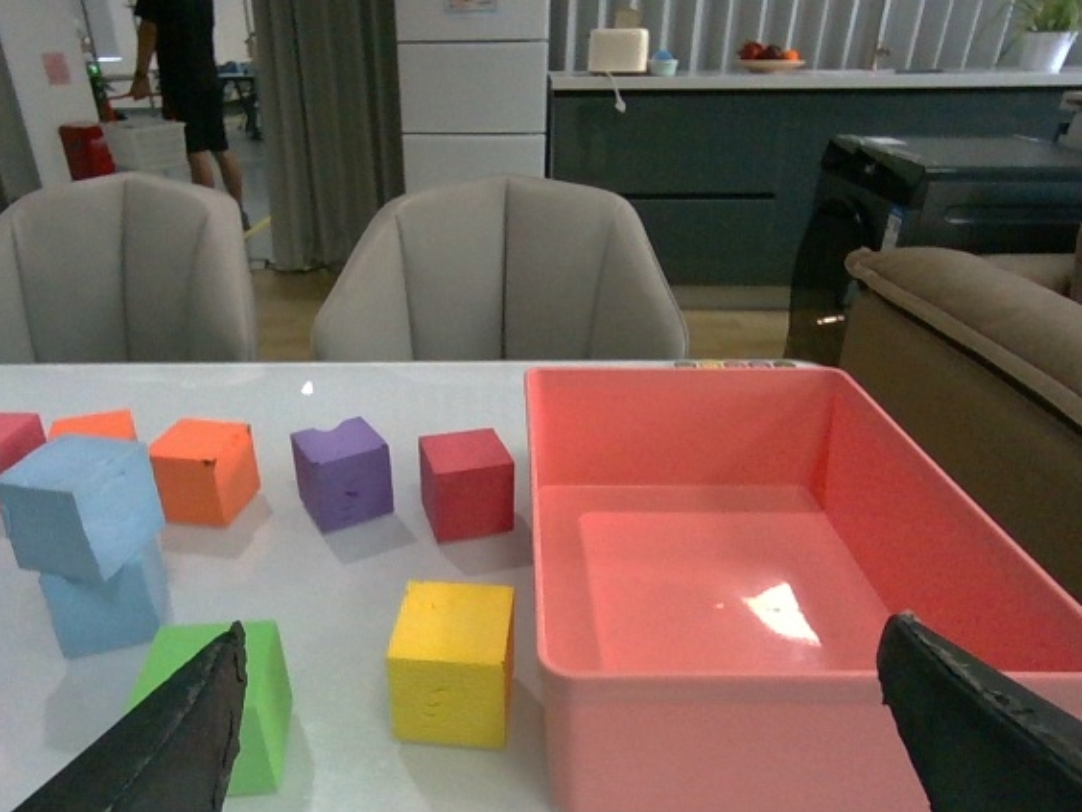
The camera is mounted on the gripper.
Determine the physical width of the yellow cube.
Approximately 0.062 m.
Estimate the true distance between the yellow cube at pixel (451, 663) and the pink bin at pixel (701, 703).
Around 0.121 m, point to point.
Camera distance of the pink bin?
Depth: 0.312 m.
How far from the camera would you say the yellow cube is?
Roughly 0.375 m from the viewpoint.
